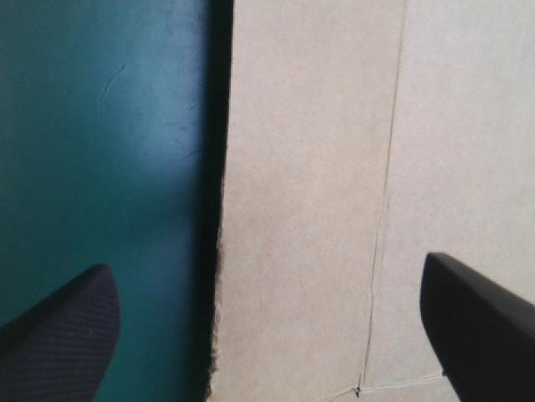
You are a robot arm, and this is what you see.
Prompt: distance camera the box seen at [334, 167]
(in centimetres) Answer in a sentence.
Response: The box seen at [334, 167] lies at roughly 21.0 cm from the camera.

Prompt: To grab the box seen at [334, 167], do I steer left or right? Answer in a sentence.
Response: The side of the gripper that the box seen at [334, 167] is on is the right.

Prompt: how far is the box seen at [334, 167] off the gripper line vertically in the hand cam
(in centimetres) Answer in a sentence.
Response: The gripper-frame vertical offset from the gripper line to the box seen at [334, 167] comes out to 0.4 cm up.

